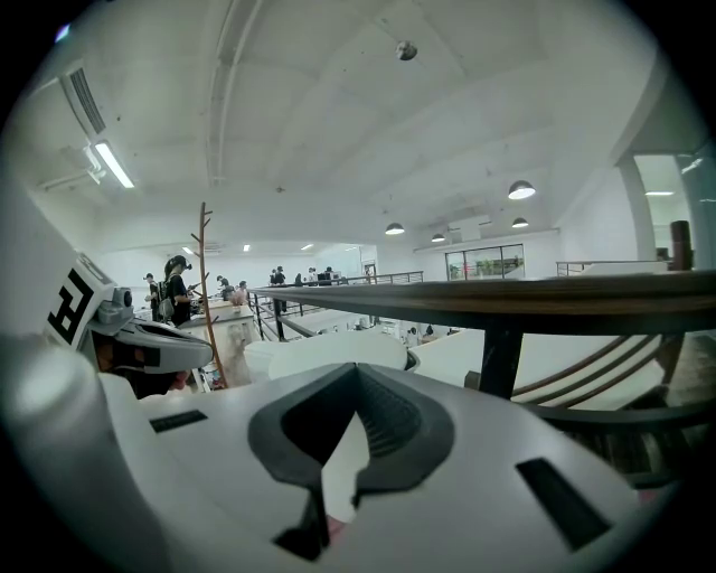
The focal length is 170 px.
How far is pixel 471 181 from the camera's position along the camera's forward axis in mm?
3435

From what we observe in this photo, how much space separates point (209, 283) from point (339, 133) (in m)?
5.297

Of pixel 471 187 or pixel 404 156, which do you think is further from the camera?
pixel 471 187

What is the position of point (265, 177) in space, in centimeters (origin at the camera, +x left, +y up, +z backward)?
(213.7, 241.1, -319.4)

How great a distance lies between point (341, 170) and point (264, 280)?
12.140ft

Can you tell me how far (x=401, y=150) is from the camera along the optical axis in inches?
112.54

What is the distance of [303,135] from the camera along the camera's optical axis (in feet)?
7.748

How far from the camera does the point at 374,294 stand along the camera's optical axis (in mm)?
399

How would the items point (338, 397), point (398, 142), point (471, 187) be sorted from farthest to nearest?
point (471, 187), point (398, 142), point (338, 397)

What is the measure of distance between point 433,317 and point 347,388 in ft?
0.812

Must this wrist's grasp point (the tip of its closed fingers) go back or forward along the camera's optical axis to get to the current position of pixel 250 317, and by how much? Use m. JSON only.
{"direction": "forward", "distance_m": 1.525}

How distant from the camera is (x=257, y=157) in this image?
8.446 ft

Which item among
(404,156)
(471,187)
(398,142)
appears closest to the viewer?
(398,142)

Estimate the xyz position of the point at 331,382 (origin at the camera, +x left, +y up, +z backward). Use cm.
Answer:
(1.5, -5.3, -8.2)

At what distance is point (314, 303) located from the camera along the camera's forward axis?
26.40 inches

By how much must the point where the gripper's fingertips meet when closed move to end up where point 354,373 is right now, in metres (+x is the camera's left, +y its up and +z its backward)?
(-0.004, -0.002, 0.010)

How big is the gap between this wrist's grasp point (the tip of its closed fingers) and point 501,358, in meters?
0.265

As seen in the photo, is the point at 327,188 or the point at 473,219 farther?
the point at 473,219

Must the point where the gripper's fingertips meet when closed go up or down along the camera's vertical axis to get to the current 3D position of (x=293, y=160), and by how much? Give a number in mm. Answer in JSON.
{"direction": "up", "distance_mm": 2581}

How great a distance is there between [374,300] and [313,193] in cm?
460.2

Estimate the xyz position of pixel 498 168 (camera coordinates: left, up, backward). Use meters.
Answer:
(-3.128, 2.589, -2.723)

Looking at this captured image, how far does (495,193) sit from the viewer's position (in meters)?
3.623

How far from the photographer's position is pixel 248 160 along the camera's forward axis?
2577 millimetres

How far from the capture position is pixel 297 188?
386.3cm

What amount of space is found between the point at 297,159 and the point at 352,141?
3.928ft

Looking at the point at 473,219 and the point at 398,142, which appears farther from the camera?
the point at 473,219

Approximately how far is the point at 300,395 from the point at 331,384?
19 mm
